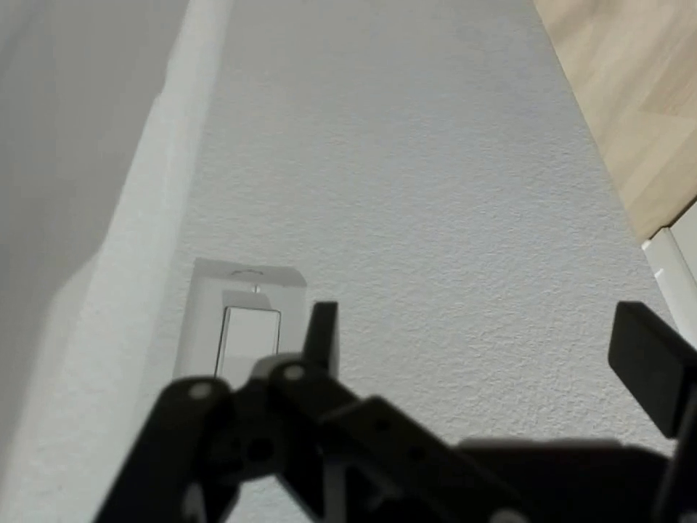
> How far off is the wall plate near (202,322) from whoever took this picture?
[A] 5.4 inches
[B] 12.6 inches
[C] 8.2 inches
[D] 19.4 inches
B
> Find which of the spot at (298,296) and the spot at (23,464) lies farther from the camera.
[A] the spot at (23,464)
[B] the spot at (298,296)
B
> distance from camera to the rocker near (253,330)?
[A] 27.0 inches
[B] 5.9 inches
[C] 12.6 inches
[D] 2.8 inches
C
